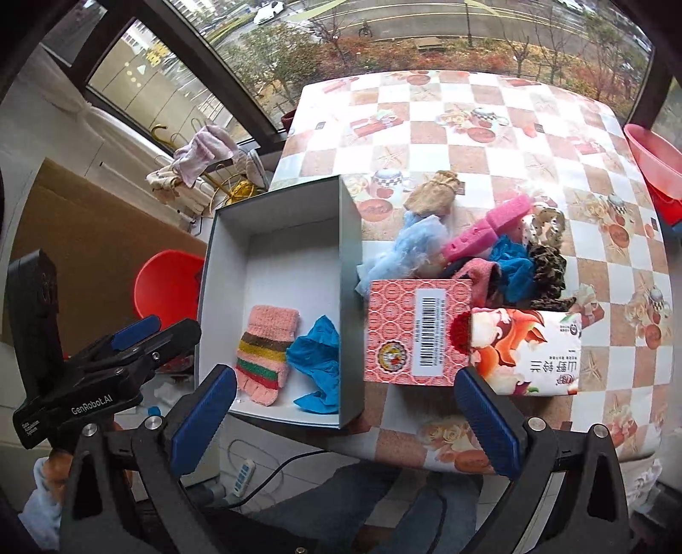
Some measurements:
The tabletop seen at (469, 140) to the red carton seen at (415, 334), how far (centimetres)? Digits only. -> 37.3
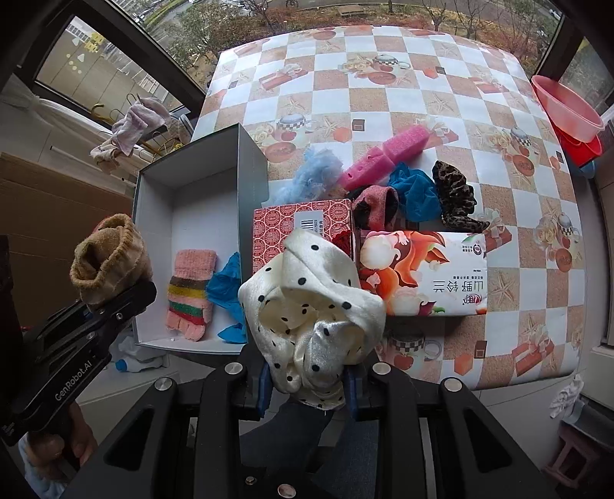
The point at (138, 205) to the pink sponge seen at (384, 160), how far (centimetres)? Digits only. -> 36.7
